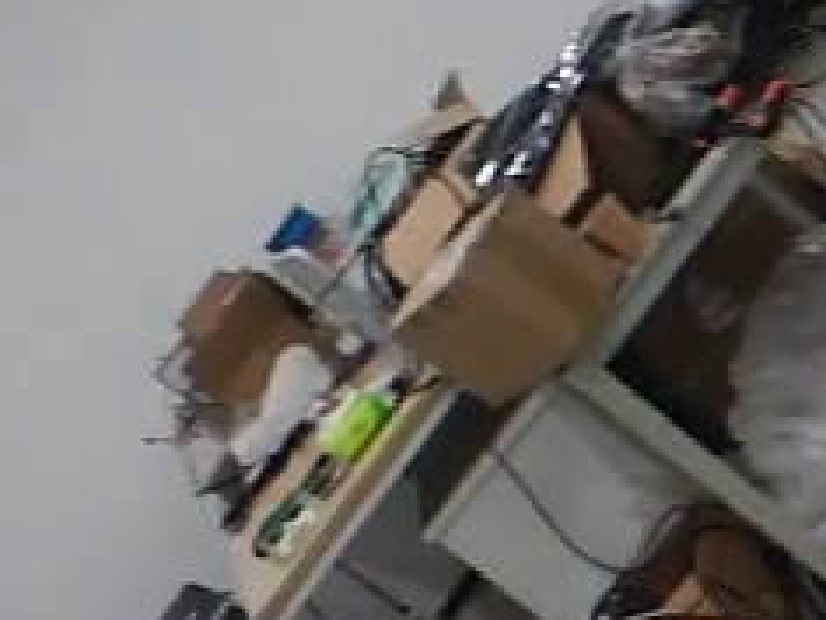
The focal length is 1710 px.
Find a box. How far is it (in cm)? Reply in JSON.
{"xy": [516, 292], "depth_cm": 245.6}
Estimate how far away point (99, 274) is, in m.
4.21
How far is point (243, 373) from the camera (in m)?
4.19
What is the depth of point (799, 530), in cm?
260.0
